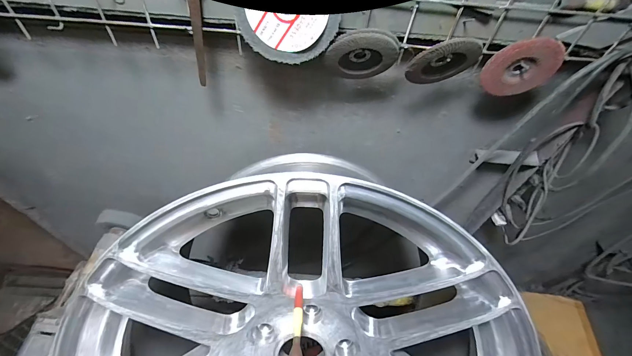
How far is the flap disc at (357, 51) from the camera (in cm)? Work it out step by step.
Opposite edges: (323, 54), (399, 54)
True span ≈ 9.7 cm
Span in pixels = 399 - 323 = 76 px
Focal length ≈ 290 px
Distance from the camera = focal length · true span / span in pixels = 290 · 9.7 / 76 = 37.0 cm
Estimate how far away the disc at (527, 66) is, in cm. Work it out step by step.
Opposite edges: (479, 83), (565, 47)
True span ≈ 12.4 cm
Span in pixels = √((565 - 479)² + (83 - 47)²) = 93 px
Distance from the camera = focal length · true span / span in pixels = 290 · 12.4 / 93 = 38.7 cm
